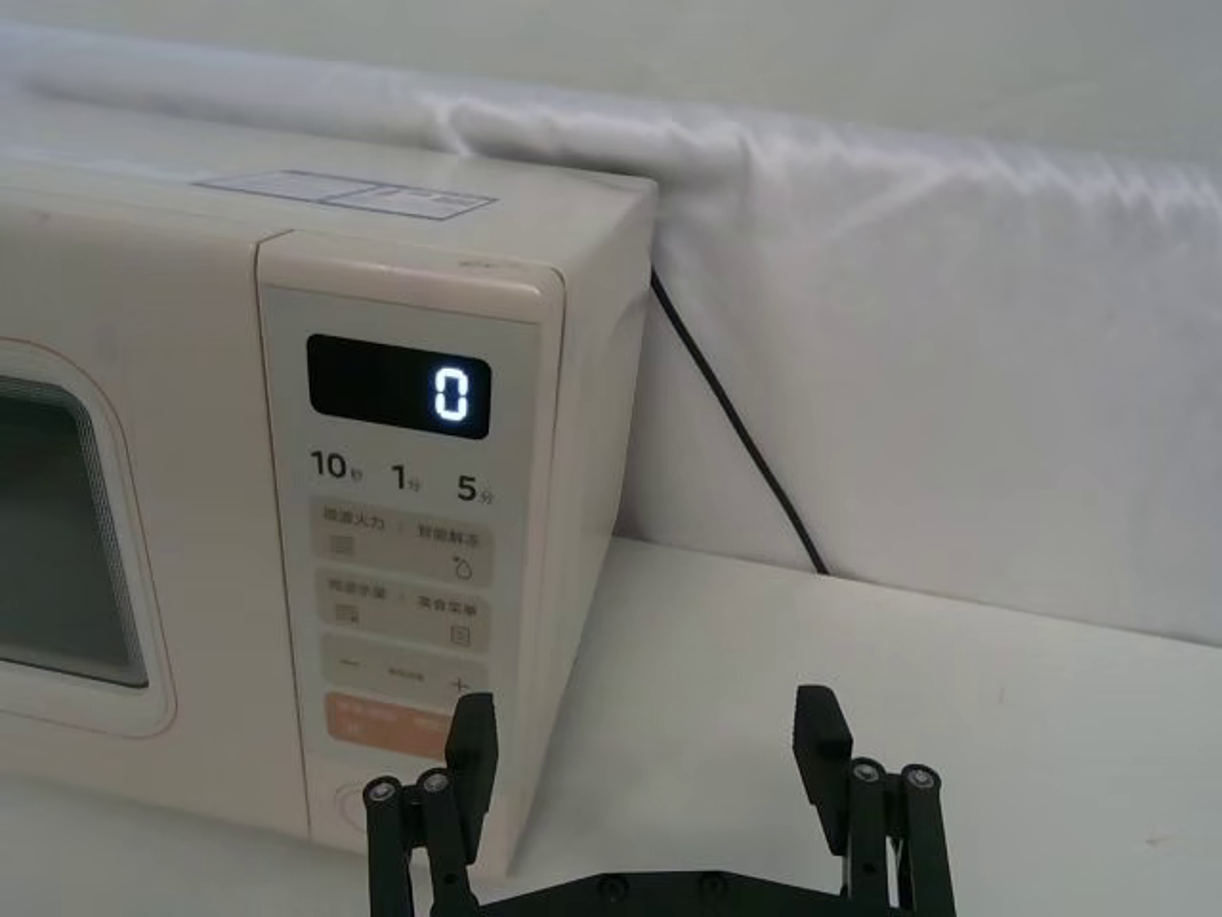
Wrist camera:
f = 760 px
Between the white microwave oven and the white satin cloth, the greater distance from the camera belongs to the white satin cloth.
